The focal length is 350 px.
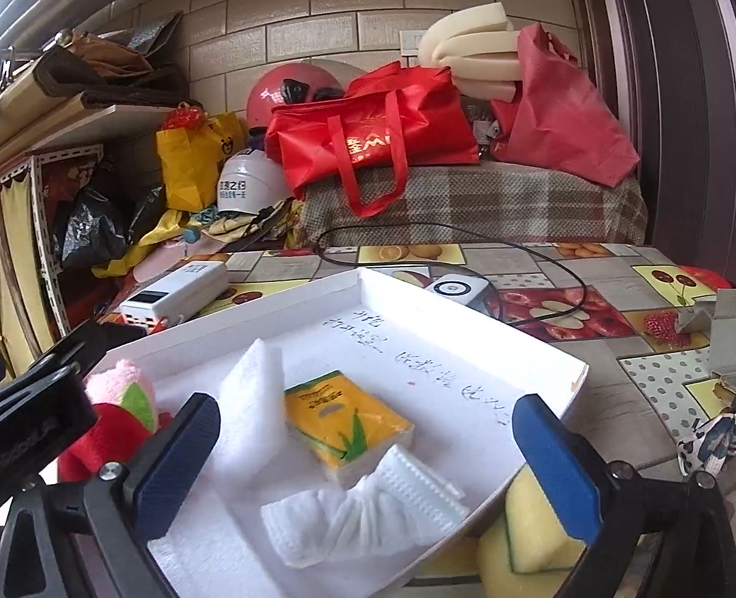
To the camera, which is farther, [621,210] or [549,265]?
[621,210]

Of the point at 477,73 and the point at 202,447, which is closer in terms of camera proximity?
the point at 202,447

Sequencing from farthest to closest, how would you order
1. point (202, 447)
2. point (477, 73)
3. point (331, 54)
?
1. point (331, 54)
2. point (477, 73)
3. point (202, 447)

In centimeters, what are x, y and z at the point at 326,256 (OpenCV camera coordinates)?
(-6.4, -6.4, 52.7)

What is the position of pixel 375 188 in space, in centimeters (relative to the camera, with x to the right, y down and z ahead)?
(1.4, -20.3, 62.2)

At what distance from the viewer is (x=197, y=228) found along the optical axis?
0.71 metres

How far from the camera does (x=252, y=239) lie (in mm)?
708

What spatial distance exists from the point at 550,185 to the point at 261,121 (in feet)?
2.06

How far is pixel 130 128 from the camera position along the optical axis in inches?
29.15

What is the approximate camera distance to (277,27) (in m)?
0.77

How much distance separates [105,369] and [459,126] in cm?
66.2

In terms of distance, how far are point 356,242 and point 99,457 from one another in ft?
1.99

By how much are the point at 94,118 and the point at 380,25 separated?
771mm

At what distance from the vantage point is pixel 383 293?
1.123 ft

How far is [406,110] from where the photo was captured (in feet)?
1.84

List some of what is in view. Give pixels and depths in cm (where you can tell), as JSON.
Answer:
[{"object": "yellow tissue pack", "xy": [342, 426], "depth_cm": 17.5}, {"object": "cable", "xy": [551, 259]}, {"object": "white foam block", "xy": [251, 409], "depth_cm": 16.4}, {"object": "yellow sponge", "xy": [535, 540], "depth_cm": 9.0}, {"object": "white face mask", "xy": [365, 506], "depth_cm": 13.0}, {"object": "white shallow box", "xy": [484, 318], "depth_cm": 25.3}]

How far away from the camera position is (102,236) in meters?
0.70

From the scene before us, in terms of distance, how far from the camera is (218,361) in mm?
283
